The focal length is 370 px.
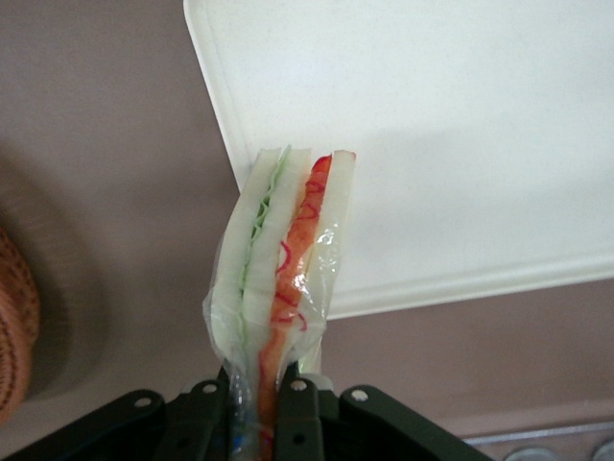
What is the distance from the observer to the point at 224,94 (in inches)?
10.03

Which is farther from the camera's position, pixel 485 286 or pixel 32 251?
pixel 32 251

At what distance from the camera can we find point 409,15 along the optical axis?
228mm

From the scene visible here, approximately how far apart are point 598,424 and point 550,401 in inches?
2.04

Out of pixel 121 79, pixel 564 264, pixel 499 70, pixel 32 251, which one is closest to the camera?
pixel 499 70

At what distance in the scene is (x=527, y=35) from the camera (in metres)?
0.227

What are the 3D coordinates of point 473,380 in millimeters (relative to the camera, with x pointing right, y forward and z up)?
(150, 339, -133)

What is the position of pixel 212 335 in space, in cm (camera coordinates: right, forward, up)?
(-3.5, 13.5, -3.6)

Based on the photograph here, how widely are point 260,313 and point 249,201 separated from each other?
0.055 meters

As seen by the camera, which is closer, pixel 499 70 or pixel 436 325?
pixel 499 70

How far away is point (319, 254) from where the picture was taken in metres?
0.148

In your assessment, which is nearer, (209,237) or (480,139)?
(480,139)

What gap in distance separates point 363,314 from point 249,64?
214 mm

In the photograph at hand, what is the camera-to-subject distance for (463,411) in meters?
0.355

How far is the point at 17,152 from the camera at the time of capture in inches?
11.28

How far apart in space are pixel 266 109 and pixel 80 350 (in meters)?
0.298

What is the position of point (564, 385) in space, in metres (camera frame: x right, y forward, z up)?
(0.230, 0.333, -0.135)

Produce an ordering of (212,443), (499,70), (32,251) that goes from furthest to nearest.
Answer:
(32,251), (499,70), (212,443)

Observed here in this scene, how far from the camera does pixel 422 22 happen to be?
229mm

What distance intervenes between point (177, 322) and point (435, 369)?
0.239 metres

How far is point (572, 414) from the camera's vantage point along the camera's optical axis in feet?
1.132

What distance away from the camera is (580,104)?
239 mm

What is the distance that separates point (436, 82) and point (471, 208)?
94 mm
